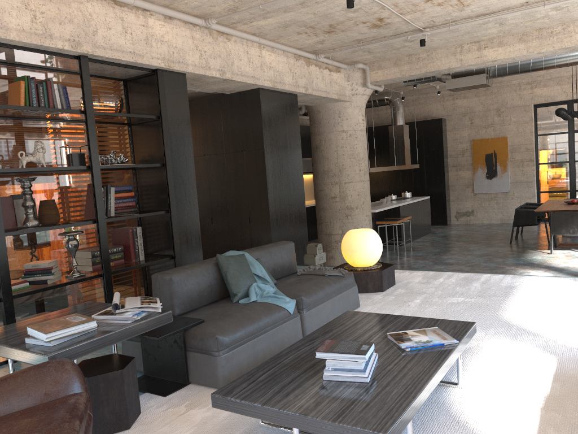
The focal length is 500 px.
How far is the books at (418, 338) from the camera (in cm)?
291.3
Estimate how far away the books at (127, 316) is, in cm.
301.5
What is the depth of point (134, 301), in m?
3.022
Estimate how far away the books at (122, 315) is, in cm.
301.7
